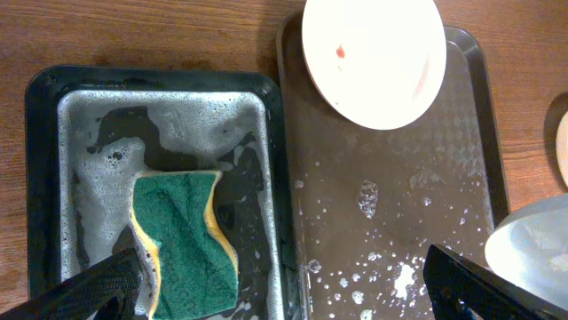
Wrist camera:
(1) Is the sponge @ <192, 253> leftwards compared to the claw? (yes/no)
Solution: Yes
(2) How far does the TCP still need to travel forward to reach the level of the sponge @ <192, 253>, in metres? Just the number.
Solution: 0.102
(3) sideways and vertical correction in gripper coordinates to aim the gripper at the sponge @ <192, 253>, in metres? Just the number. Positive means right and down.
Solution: [-0.074, 0.095]
